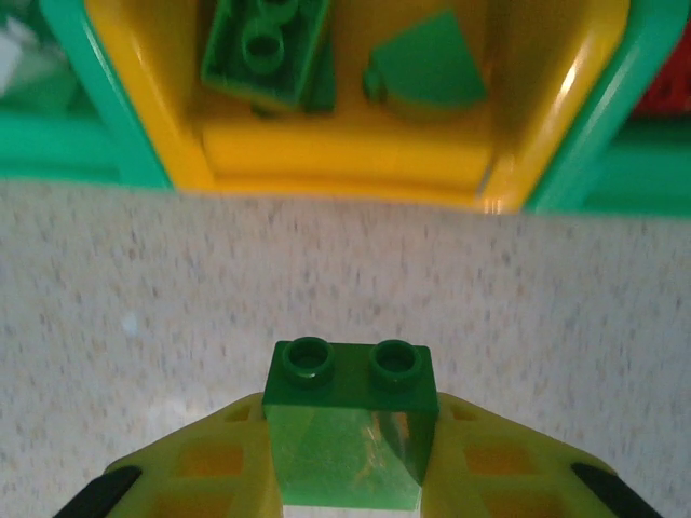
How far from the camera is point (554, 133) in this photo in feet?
0.376

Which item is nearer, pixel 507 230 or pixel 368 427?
pixel 368 427

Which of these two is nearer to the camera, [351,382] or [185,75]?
[351,382]

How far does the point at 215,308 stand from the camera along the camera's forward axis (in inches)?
7.30

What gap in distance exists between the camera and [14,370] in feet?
0.630

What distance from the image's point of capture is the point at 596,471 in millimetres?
61

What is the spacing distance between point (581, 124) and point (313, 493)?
0.112 meters

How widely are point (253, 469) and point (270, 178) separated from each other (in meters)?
0.096

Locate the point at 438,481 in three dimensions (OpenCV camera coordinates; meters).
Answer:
(0.014, 0.032, 0.062)

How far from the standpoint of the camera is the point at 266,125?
128 mm

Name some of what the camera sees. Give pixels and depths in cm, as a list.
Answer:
- orange-yellow bin (346,162): 13.1 cm

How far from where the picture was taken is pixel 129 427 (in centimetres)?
19.4

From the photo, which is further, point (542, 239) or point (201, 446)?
point (542, 239)

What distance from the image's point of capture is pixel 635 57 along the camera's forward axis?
3.71 inches

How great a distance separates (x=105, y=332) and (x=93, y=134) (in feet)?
0.315

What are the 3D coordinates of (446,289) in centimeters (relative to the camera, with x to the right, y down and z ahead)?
(4.3, 1.1, 18.1)

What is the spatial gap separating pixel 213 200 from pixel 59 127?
0.199 ft

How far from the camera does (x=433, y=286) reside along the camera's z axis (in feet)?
0.594
